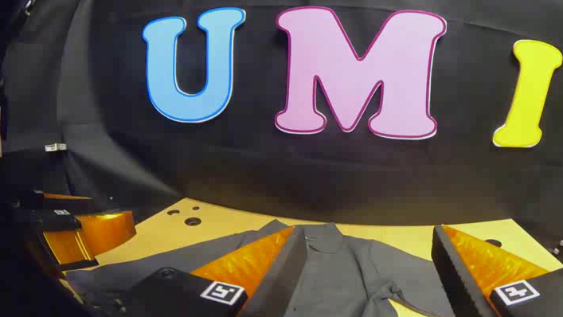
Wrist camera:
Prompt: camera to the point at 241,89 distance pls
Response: In this image, the depth of the point at 241,89 is roughly 54.1 centimetres.

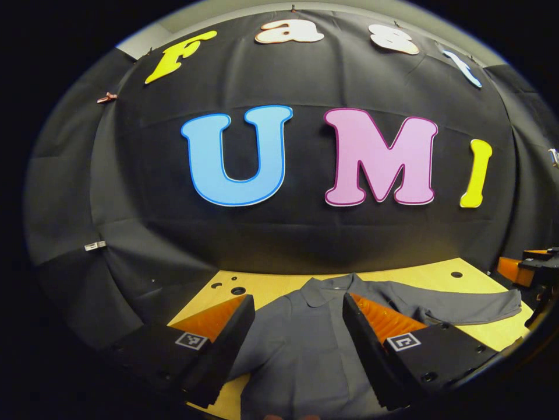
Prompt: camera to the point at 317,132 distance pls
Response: In this image, the depth of the point at 317,132 is roughly 42.9 centimetres.

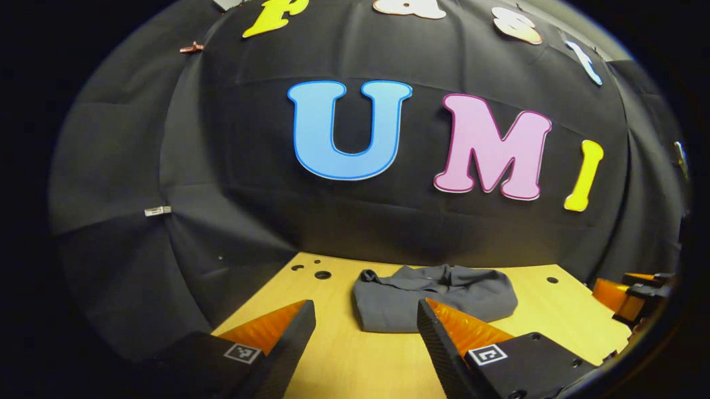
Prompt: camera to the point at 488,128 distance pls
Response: In this image, the depth of the point at 488,128 is roughly 45.2 centimetres.

